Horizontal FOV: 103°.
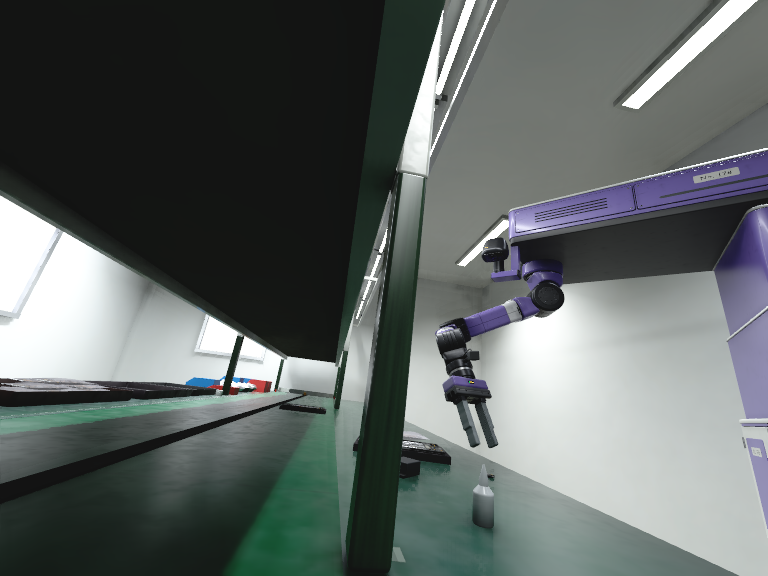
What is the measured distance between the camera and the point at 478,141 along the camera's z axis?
222.3 centimetres

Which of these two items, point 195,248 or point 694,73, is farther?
point 694,73

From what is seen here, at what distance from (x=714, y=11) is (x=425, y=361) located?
13.065ft

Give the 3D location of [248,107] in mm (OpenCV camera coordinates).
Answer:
(-159, -212, 360)

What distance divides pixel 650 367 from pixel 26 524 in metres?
2.869

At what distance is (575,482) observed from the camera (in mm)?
2578

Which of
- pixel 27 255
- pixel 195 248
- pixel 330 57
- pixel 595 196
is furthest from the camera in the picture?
pixel 27 255

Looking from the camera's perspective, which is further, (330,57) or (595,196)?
(595,196)

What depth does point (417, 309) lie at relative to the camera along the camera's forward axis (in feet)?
15.463

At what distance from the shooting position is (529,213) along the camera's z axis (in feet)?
3.669

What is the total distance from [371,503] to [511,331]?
159.43 inches

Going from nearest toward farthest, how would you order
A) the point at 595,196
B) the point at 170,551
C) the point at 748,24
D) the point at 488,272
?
the point at 170,551 → the point at 595,196 → the point at 748,24 → the point at 488,272

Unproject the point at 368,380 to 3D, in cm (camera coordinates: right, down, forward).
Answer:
(-1.6, 9.5, 31.3)

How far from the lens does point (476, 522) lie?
0.374 m

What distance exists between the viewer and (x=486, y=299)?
479.2cm

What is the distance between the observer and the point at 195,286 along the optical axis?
117.0cm

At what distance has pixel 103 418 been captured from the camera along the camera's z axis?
2.399 ft

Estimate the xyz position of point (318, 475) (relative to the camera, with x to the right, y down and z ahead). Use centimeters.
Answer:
(-10.6, 30.4, 49.5)

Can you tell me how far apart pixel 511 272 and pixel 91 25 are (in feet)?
3.677

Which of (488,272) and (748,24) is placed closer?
(748,24)

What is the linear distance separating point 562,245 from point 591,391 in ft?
6.907

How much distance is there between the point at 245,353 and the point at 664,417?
13.991 feet

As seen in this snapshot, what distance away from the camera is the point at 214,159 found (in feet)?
1.494
